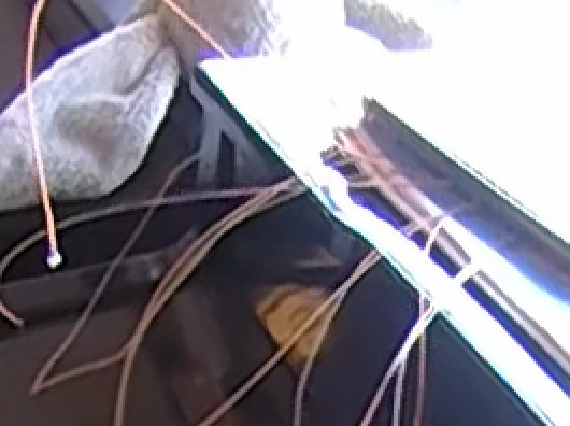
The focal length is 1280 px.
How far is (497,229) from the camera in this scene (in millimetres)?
480

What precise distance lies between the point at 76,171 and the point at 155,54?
8.8 cm

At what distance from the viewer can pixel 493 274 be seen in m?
0.444

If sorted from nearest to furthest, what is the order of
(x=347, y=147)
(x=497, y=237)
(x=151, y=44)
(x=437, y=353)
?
(x=437, y=353), (x=497, y=237), (x=347, y=147), (x=151, y=44)

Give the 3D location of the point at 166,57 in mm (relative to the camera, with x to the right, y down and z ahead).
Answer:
(-73, -97, 794)

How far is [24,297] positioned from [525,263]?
28.1 cm

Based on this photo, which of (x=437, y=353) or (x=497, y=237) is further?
(x=497, y=237)

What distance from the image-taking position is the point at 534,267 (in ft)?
1.502

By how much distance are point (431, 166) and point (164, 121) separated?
0.293 metres

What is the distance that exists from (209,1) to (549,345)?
433 millimetres

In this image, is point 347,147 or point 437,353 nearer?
point 437,353

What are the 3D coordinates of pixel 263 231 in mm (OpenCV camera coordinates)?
(-11, 9, 655)

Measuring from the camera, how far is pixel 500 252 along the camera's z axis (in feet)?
1.518

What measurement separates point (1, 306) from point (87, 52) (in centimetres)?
23.5

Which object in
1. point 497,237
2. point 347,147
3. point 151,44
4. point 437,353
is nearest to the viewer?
point 437,353

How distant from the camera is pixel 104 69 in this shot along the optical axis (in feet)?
2.613

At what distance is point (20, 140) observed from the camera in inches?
29.90

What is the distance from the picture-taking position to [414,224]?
0.483 metres

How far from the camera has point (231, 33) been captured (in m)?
0.775

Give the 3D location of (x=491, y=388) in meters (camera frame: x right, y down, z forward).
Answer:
(0.067, 0.057, 0.422)

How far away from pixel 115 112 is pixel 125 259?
0.518 ft

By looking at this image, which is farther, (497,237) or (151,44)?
(151,44)

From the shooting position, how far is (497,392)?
420 millimetres
